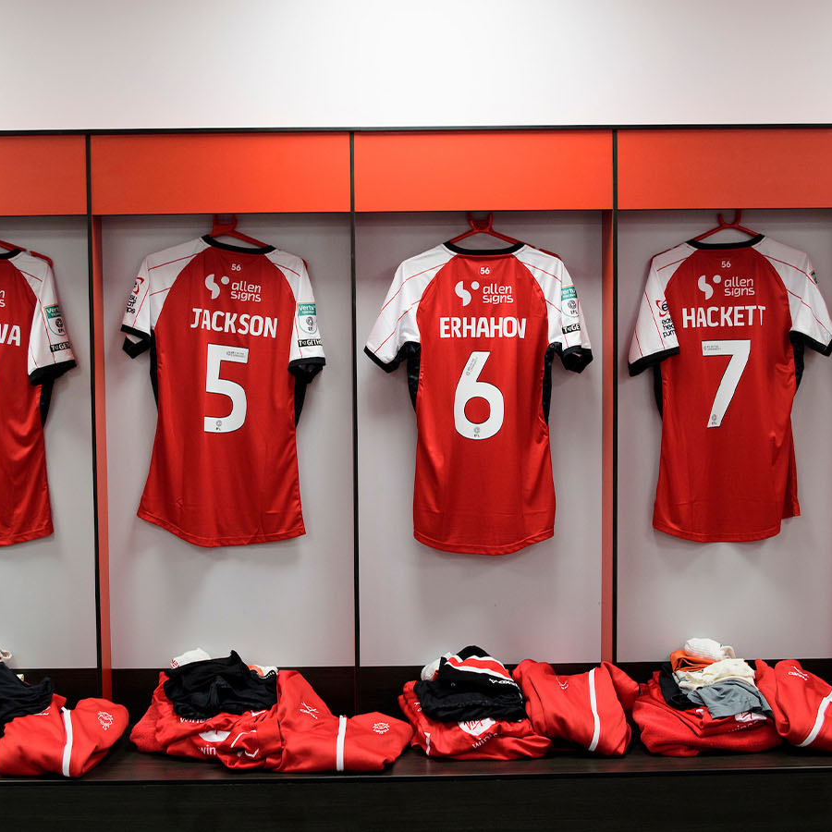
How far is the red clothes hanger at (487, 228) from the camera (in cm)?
276.2
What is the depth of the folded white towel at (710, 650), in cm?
276.6
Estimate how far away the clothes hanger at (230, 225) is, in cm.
277.9
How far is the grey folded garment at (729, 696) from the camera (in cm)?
252.9
